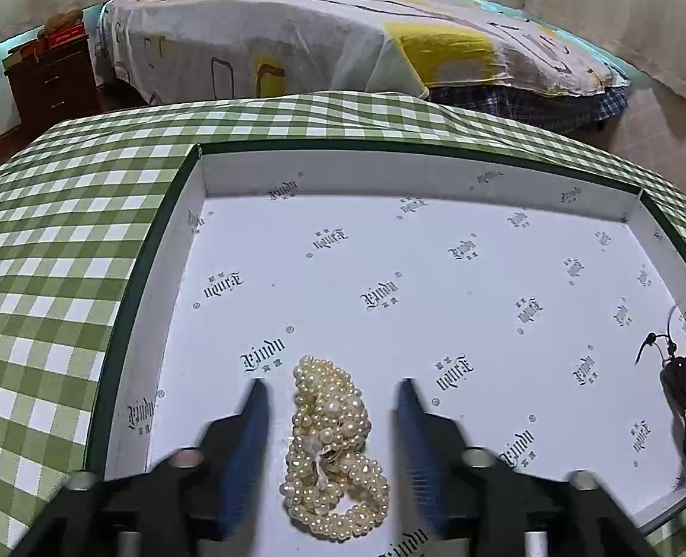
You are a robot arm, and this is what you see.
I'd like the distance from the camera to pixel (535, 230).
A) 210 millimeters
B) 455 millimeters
A)
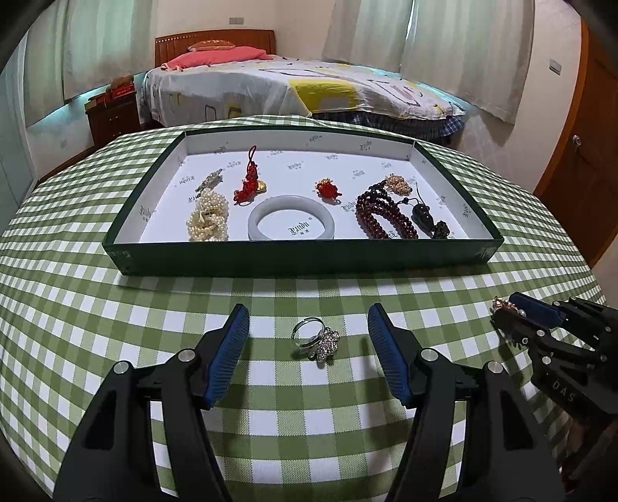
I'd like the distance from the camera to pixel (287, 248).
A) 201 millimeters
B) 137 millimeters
B)
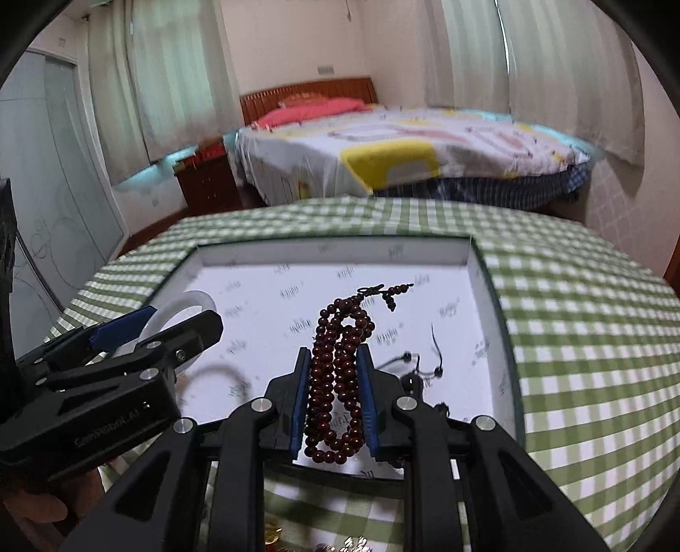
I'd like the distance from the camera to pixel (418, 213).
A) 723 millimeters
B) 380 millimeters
B)
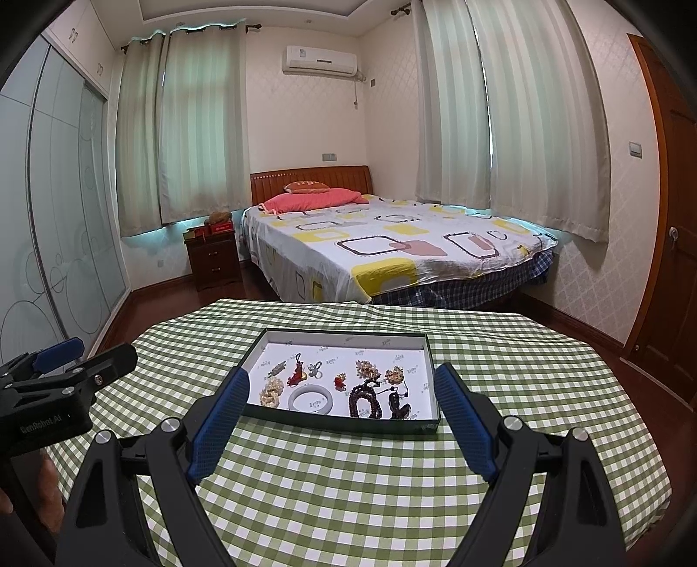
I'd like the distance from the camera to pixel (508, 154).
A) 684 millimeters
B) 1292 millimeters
B)
